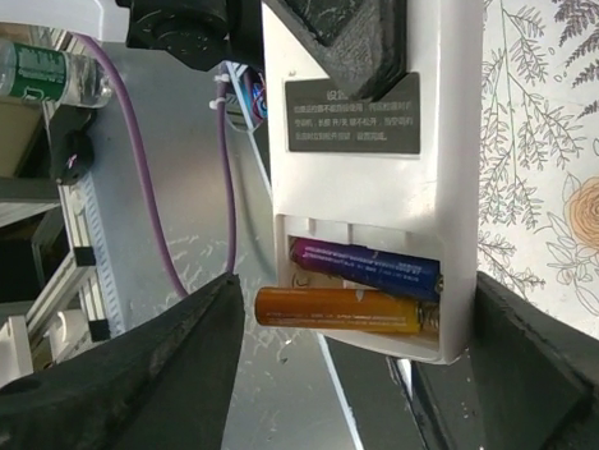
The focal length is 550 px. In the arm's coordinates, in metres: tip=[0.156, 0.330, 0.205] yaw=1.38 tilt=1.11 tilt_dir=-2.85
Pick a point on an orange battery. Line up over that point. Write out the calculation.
Orange battery: at (303, 308)
Where the gripper would land: (352, 281)
Offset right in the picture ~ 0.000 m
Offset up in the picture ~ -0.005 m
Picture right, in the arm's axes = (cos(yaw), sin(yaw)) = (cos(1.38), sin(1.38)) = (0.190, 0.982)
Picture up, in the arm's axes = (-sin(yaw), cos(yaw)) = (-0.982, 0.190)
Move = offset right * picture right + offset up * picture up = 0.000 * (0.190, 0.982) + (-0.005) * (-0.982, 0.190) = (0.005, -0.001) m
Target = tip + move = (0.156, 0.330) + (0.005, -0.001) = (0.161, 0.329) m
Length of the move = sqrt(0.005**2 + (-0.001)**2) = 0.005 m
Lined up before moving (within 0.02 m)? 0.005 < 0.02, so yes
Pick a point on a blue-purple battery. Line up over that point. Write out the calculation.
Blue-purple battery: at (400, 274)
Where the gripper would land: (352, 281)
Offset right in the picture ~ 0.025 m
Offset up in the picture ~ 0.004 m
Picture right, in the arm's axes = (cos(yaw), sin(yaw)) = (cos(1.38), sin(1.38)) = (0.190, 0.982)
Picture up, in the arm's axes = (-sin(yaw), cos(yaw)) = (-0.982, 0.190)
Move = offset right * picture right + offset up * picture up = 0.025 * (0.190, 0.982) + 0.004 * (-0.982, 0.190) = (0.001, 0.025) m
Target = tip + move = (0.156, 0.330) + (0.001, 0.025) = (0.157, 0.355) m
Length of the move = sqrt(0.001**2 + 0.025**2) = 0.025 m
Lined up before moving (within 0.02 m)? 0.025 >= 0.02, so no
